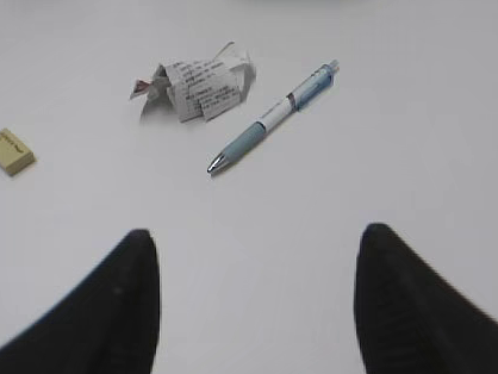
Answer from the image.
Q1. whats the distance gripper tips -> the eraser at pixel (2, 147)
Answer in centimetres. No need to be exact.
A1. 34

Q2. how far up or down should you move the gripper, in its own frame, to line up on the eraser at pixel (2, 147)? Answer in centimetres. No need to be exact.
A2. down by 9

